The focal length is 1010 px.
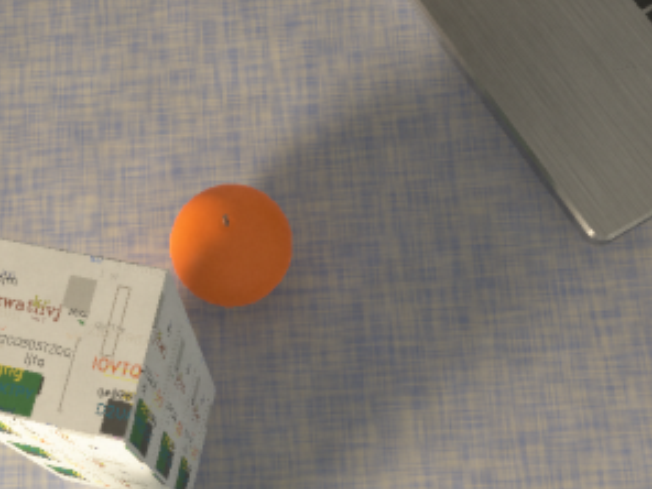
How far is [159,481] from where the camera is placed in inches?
16.87

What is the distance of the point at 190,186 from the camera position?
0.589 m

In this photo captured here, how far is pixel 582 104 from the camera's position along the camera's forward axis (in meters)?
0.596

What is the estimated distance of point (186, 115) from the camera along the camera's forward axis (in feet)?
1.987

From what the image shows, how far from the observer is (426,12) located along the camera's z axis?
0.618 metres

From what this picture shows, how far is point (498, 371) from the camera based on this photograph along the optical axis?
553 millimetres

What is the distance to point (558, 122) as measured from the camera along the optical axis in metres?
0.592

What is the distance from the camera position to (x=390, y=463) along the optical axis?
0.534 meters
